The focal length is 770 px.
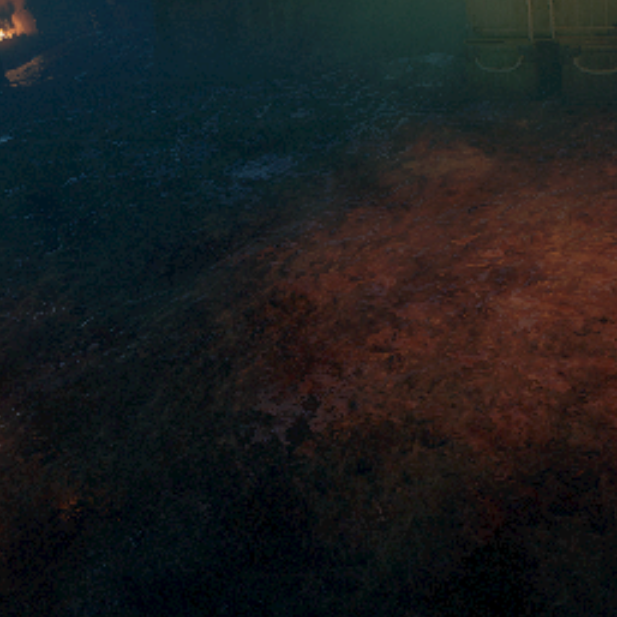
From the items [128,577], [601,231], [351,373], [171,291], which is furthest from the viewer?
[171,291]

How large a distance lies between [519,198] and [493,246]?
0.93 m

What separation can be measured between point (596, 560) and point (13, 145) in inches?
455

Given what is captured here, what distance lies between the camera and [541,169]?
8.41m

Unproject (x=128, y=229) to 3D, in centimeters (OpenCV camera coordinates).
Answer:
(-215, -96, 883)

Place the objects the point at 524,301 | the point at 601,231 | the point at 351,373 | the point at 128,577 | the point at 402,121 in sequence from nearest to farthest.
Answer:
the point at 128,577 < the point at 351,373 < the point at 524,301 < the point at 601,231 < the point at 402,121

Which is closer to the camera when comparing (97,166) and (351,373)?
(351,373)

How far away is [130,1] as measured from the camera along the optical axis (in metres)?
20.4

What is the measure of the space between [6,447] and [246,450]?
6.63 feet

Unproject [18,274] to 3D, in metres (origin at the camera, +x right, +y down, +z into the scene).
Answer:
(-3.38, -0.41, 8.55)

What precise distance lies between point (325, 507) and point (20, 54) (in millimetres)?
19422

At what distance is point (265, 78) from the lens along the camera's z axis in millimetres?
13261

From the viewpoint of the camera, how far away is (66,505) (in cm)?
542

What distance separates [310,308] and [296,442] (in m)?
1.66

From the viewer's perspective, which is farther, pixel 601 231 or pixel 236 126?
pixel 236 126

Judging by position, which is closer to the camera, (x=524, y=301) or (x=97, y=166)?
(x=524, y=301)

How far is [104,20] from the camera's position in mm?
20626

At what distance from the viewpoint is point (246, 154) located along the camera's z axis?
34.4ft

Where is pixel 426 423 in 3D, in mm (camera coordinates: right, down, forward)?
(776, 766, 5476)

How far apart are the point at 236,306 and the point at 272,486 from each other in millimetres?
2120

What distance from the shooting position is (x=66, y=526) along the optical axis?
5.26m

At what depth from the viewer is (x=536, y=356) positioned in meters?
5.88

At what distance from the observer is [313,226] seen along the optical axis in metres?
8.04
